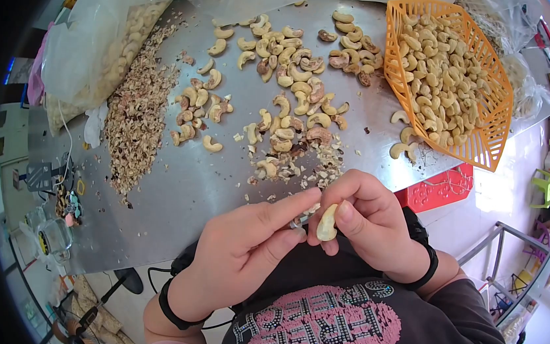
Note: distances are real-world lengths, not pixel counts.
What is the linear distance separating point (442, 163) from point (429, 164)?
2.6 cm

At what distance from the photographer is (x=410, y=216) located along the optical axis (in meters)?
0.21

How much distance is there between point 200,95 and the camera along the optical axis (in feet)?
0.73

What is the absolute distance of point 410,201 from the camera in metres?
0.43

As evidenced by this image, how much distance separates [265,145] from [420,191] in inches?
17.33

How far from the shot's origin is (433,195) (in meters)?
0.42

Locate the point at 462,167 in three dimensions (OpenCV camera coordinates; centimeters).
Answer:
(52.7, -2.4, 39.3)

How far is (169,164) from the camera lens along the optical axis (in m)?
0.25

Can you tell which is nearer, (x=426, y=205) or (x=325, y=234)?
(x=325, y=234)

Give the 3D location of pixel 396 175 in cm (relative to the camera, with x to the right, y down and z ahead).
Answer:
(15.2, 0.3, 22.1)

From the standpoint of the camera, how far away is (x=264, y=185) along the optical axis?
23.6cm

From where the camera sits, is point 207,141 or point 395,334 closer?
point 395,334

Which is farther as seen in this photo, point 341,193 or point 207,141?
point 207,141

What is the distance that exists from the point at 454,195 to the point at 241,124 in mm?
602

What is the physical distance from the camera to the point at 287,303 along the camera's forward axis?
202 millimetres

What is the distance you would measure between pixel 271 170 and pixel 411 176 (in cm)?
17.9

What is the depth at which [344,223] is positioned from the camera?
13.0 cm

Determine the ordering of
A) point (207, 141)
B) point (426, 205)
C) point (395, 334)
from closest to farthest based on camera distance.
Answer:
point (395, 334)
point (207, 141)
point (426, 205)

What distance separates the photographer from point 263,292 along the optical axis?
0.838 ft

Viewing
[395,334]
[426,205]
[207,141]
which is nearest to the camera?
[395,334]

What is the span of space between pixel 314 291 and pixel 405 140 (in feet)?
0.72

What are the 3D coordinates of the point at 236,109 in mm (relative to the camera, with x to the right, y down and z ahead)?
(-47, -74, 231)

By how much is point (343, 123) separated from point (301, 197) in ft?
0.40
